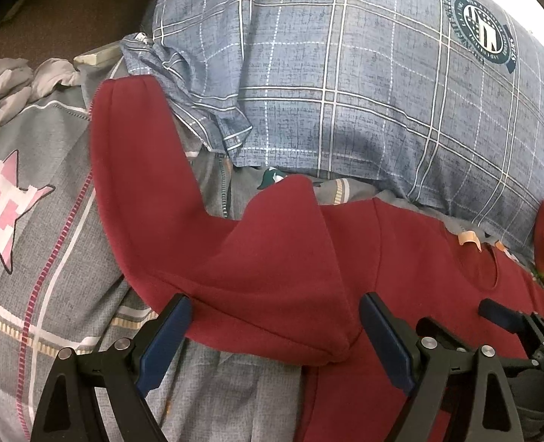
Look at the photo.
Question: Which one is farther, camera-wise: the spot at pixel [99, 129] or the spot at pixel [202, 142]?
Answer: spot at pixel [202, 142]

Question: Okay, the spot at pixel [453, 176] versus the spot at pixel [291, 266]: which one's closer to the camera?
Answer: spot at pixel [291, 266]

Question: ok so the spot at pixel [294, 308] and the spot at pixel [360, 70], which one is further away from the camera in this shot
Answer: spot at pixel [360, 70]

Question: Camera-to-spot at pixel [331, 378] range? [mm] Just the number.
Answer: 121

Question: need distance the spot at pixel [331, 378] to the spot at pixel [291, 266]
[mm] Just the number.
Answer: 78

